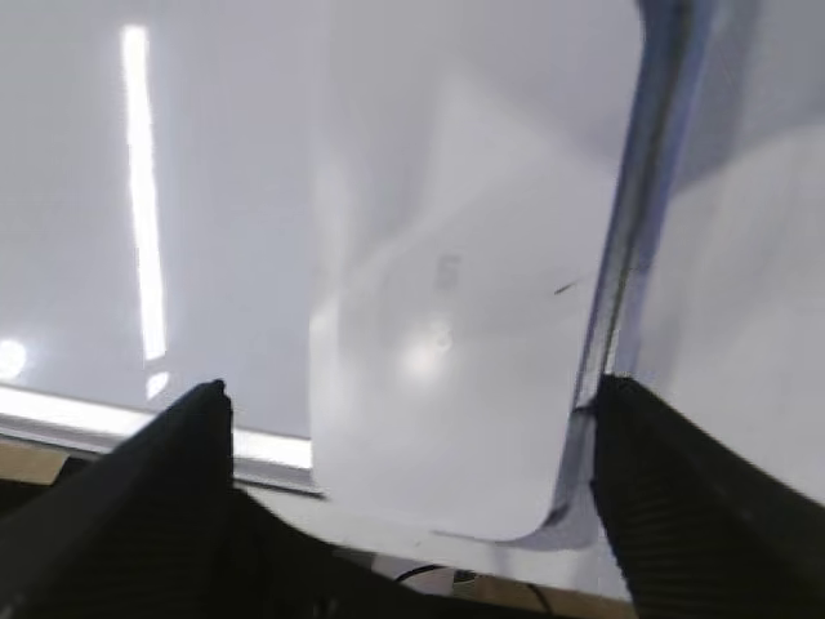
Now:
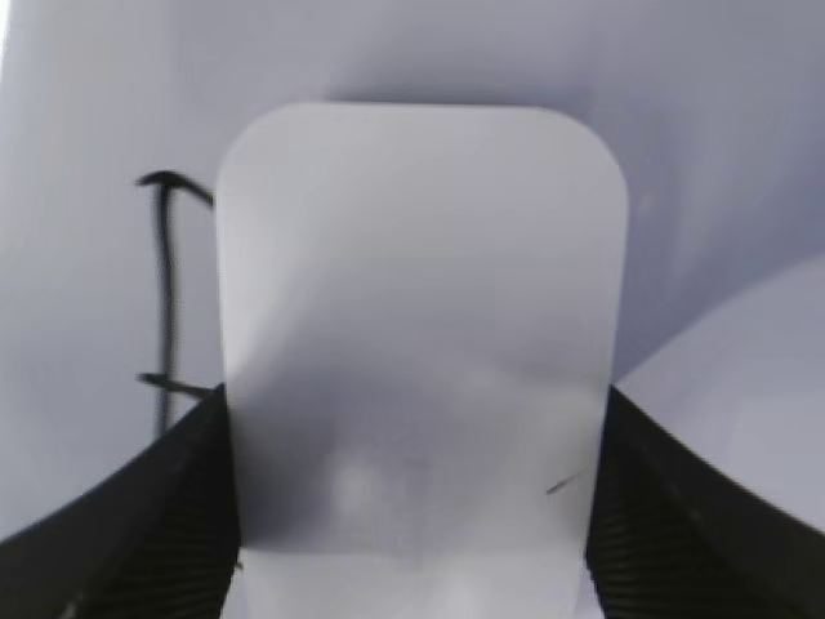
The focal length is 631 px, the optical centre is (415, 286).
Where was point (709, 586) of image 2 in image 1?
on the gripper
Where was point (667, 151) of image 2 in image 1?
out of view
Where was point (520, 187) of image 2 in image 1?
out of view
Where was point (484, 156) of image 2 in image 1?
out of view
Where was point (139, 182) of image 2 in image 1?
out of view
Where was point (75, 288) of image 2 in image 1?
out of view
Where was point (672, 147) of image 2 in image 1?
out of view
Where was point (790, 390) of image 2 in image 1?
out of view
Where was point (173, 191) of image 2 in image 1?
out of view
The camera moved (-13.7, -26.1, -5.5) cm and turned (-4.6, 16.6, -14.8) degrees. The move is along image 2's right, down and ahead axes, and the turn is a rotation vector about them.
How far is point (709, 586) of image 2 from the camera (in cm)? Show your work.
Match in image 1: it moves with the camera, so can't triangulate
Depth ≈ 6.8 cm
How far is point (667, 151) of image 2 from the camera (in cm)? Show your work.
Match in image 1: out of view, so can't triangulate
Depth ≈ 11.4 cm
